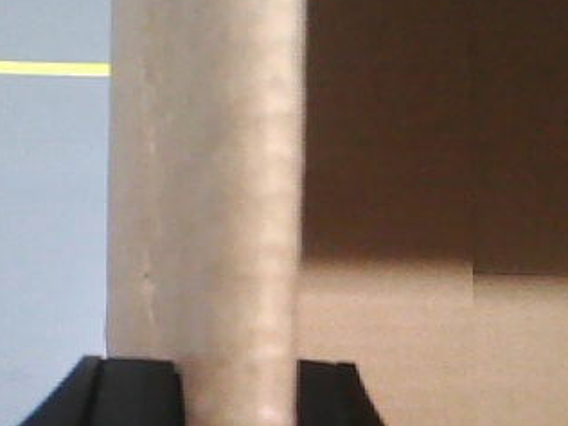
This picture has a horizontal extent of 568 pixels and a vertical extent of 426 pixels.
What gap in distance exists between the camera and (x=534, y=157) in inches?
14.81

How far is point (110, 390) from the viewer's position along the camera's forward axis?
4.08 inches

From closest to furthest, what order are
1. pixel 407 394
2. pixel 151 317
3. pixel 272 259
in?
pixel 272 259 → pixel 151 317 → pixel 407 394

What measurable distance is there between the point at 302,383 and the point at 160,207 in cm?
3.8

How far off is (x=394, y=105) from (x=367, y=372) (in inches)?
4.20

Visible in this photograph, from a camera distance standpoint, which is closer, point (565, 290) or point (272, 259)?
point (272, 259)

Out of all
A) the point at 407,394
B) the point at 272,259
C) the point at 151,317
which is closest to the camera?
the point at 272,259

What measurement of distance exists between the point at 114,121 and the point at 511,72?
222mm

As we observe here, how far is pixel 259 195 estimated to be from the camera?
0.325 ft

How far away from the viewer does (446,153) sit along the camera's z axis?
1.194ft

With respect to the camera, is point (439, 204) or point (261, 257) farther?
point (439, 204)

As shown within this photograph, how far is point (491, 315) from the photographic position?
357 millimetres

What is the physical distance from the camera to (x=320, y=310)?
13.37 inches

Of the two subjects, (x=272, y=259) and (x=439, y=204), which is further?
(x=439, y=204)

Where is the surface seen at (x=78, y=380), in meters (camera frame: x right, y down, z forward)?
(-0.025, 0.020, 0.106)

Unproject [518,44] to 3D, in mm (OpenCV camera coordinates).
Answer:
(96, -70, 382)

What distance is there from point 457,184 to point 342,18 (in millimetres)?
80

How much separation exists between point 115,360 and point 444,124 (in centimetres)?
27.4

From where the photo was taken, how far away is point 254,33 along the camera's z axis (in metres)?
0.102

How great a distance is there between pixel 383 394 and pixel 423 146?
0.099 m

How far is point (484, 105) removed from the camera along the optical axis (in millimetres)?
374

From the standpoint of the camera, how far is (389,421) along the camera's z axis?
32.9cm

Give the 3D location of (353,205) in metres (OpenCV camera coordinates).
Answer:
(0.027, -0.003, 0.351)
